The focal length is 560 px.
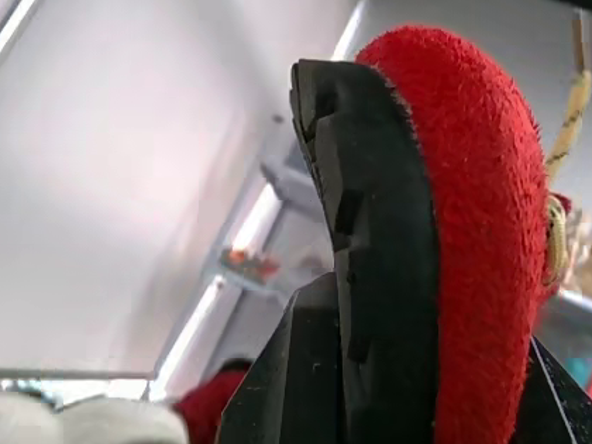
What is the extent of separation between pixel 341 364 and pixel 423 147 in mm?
27

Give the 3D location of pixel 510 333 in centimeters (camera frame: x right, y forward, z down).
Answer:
(2.3, 5.7, 1.2)

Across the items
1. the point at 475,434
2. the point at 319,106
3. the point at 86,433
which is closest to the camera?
the point at 475,434

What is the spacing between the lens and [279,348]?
7.2 centimetres

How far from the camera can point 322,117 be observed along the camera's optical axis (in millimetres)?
76

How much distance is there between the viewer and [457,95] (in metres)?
0.065

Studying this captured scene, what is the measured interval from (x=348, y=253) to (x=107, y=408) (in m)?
0.252

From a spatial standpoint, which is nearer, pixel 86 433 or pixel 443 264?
pixel 443 264

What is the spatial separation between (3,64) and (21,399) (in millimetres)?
995

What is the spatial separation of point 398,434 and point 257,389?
18 millimetres

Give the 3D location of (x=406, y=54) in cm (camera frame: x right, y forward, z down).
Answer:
(1.5, 7.4, -2.2)

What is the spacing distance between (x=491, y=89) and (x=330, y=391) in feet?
0.129

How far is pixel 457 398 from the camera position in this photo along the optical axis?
0.187 ft

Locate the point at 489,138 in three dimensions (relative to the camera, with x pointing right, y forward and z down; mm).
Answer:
(22, 61, -9)

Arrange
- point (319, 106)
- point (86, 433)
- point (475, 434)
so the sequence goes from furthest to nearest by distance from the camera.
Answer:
point (86, 433), point (319, 106), point (475, 434)

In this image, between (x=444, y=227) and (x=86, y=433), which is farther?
(x=86, y=433)

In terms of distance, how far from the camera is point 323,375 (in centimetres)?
6.4

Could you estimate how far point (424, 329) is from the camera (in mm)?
58

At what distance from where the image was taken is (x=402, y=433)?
0.059 m

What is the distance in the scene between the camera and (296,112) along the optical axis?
0.093 metres

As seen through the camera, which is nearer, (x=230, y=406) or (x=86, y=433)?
(x=230, y=406)

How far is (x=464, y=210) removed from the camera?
5.9 cm
